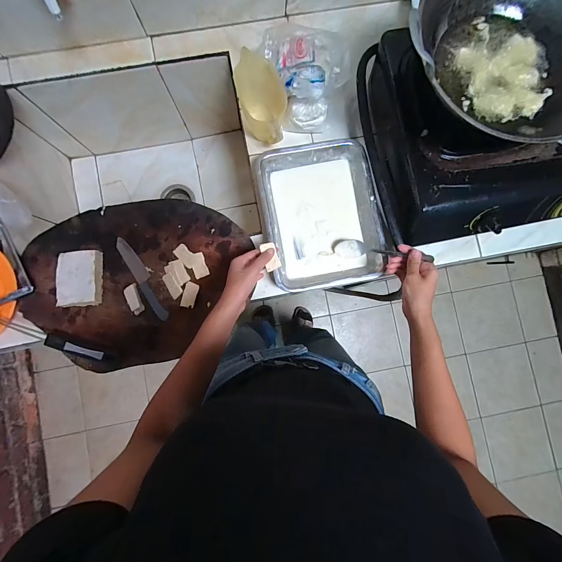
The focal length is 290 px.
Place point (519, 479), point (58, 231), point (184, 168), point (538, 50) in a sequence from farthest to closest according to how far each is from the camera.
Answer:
point (519, 479) → point (184, 168) → point (58, 231) → point (538, 50)

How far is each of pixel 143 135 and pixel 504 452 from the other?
1893 millimetres

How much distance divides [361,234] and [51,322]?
2.031ft

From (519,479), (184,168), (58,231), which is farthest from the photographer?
(519,479)

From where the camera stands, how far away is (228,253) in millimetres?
557

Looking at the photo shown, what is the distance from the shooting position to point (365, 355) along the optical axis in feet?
4.445

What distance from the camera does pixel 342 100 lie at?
61.1 cm

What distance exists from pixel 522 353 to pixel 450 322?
0.358 m

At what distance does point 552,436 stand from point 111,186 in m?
2.092

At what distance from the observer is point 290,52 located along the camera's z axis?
0.599 meters

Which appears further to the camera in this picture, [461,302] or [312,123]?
[461,302]

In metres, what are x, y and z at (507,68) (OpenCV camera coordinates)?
(0.353, -0.331, 0.448)

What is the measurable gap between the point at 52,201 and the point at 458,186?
3.007 ft

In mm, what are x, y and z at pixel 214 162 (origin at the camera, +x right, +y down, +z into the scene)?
(-202, -361, 875)

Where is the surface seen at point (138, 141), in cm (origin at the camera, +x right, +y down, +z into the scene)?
(-42.6, -41.5, 85.5)

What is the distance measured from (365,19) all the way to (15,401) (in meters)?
1.697

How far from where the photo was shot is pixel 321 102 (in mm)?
554

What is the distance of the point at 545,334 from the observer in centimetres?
134.6

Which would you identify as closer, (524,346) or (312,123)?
(312,123)

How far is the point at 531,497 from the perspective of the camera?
1.230 meters

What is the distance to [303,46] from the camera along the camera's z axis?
0.581m

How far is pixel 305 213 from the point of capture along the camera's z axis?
0.586 metres

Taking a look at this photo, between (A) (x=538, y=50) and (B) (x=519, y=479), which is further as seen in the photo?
(B) (x=519, y=479)
